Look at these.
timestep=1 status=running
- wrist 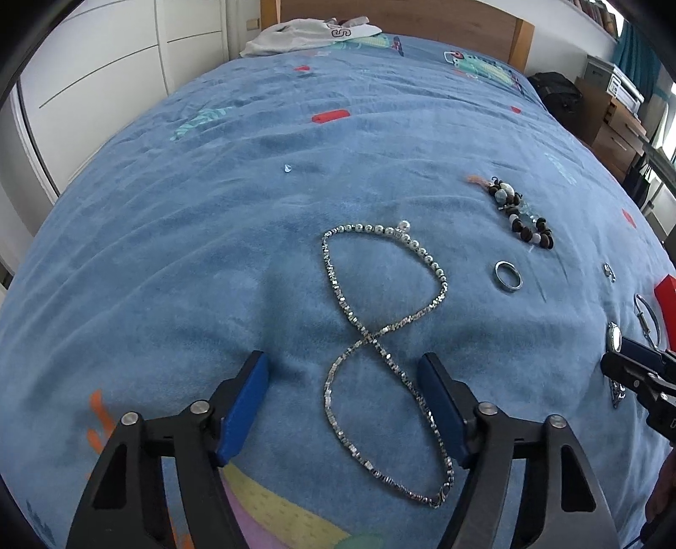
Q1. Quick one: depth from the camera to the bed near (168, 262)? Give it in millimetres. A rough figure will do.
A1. 131 mm.

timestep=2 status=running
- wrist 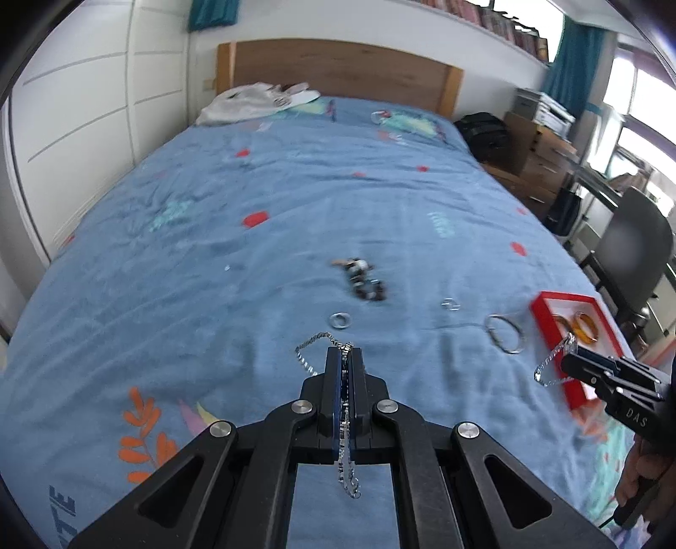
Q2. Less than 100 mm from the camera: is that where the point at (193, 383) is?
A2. No.

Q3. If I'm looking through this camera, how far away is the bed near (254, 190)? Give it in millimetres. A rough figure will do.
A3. 478 mm.

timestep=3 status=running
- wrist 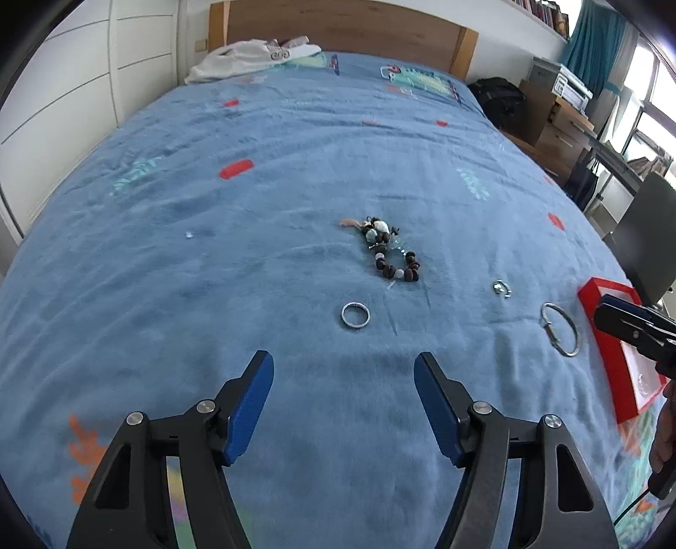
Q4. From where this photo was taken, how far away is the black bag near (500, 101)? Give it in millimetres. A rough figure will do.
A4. 1012 mm.

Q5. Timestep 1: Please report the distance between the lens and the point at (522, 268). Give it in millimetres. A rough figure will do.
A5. 141 mm.

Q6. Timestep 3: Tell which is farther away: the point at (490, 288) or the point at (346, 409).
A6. The point at (490, 288).

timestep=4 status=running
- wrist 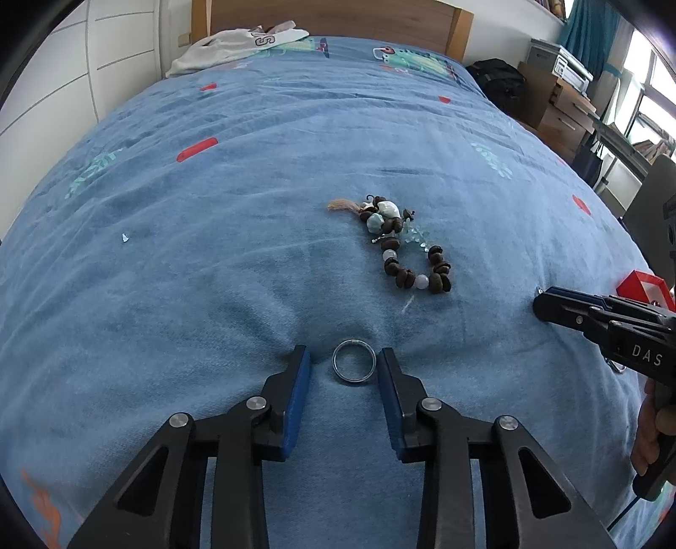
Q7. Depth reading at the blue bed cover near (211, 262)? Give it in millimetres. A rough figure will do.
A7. 129 mm.

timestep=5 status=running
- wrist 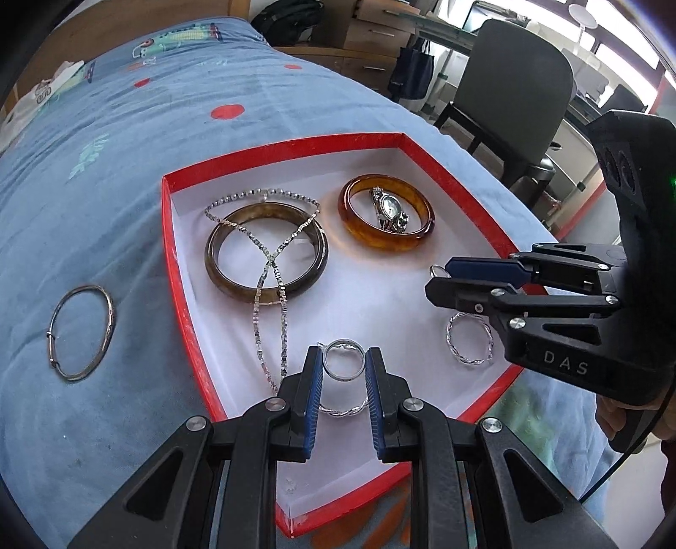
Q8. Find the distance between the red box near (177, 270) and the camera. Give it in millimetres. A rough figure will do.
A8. 114 mm.

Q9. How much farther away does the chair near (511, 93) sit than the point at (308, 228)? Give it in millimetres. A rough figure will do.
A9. 357 mm.

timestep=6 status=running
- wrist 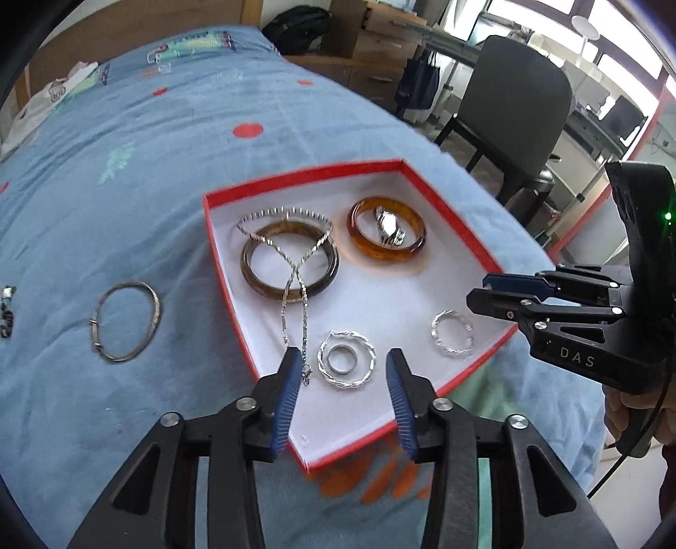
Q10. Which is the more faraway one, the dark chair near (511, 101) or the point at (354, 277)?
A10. The dark chair near (511, 101).

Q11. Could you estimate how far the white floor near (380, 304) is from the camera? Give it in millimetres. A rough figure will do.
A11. 200 mm.

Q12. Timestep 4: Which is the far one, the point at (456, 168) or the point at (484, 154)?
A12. The point at (484, 154).

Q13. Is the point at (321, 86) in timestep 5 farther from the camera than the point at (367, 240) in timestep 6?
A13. Yes.

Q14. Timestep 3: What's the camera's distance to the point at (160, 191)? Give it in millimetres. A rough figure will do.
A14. 245 mm.

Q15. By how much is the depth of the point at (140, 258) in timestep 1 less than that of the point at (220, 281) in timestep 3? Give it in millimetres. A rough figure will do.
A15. 56 mm.

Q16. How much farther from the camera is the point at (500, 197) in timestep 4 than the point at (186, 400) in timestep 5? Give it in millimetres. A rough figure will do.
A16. 108 mm.

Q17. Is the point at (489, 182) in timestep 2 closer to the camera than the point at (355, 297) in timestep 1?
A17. No.

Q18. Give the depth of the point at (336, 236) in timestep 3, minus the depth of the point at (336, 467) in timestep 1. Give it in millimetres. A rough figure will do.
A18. 144 mm.

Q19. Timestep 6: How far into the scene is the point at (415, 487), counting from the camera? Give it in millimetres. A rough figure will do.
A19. 133 mm.

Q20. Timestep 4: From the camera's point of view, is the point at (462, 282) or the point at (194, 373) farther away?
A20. The point at (462, 282).

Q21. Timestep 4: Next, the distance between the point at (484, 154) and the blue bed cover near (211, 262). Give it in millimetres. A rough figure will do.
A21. 342 mm.

